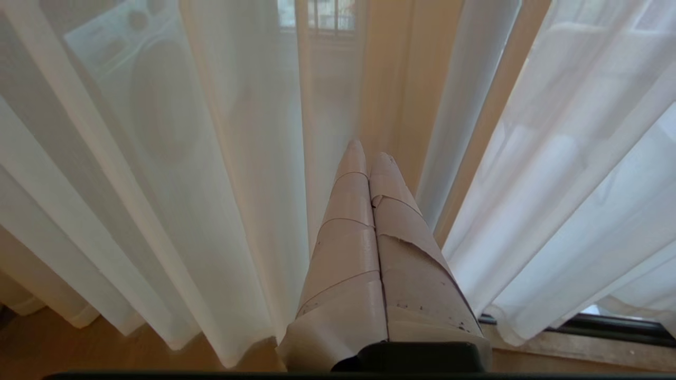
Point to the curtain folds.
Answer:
[158, 184]

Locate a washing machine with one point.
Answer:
[158, 105]

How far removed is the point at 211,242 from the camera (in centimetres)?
79.3
